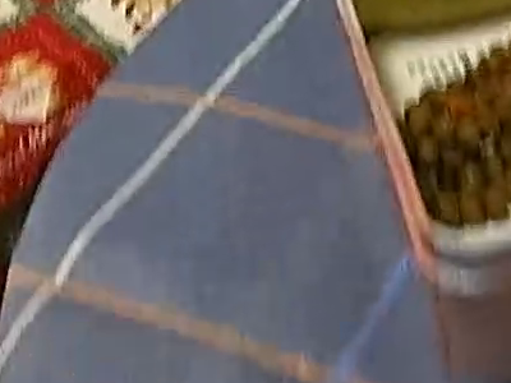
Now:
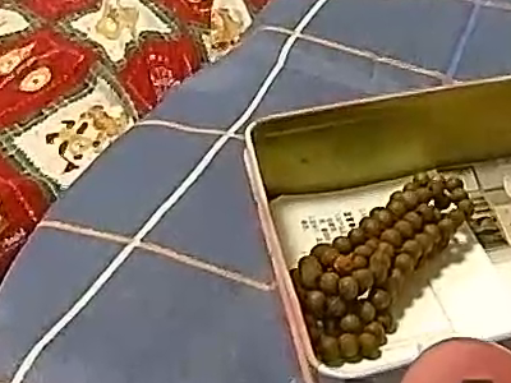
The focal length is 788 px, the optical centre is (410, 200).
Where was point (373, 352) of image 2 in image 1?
[500, 213]
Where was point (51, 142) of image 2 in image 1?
[117, 4]
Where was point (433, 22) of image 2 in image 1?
out of view
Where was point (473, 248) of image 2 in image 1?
out of view
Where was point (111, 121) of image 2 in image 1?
out of view
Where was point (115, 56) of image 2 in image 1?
out of view
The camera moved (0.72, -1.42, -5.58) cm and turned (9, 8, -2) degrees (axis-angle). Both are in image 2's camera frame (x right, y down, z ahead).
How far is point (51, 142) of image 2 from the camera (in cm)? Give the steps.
In image 1: (117, 4)
Lens distortion: too large to triangulate
Depth by eye ≈ 41.2 cm
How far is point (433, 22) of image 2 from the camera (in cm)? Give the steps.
In image 1: out of view, so can't triangulate
Depth by eye ≈ 47.8 cm
